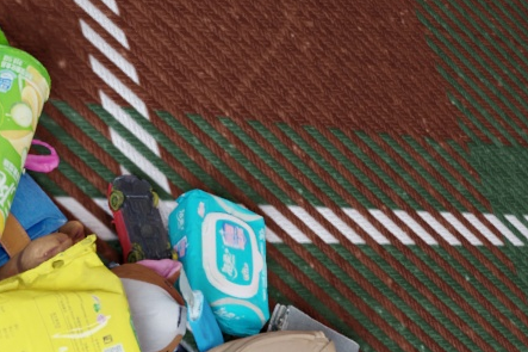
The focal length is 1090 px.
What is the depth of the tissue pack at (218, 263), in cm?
103.2
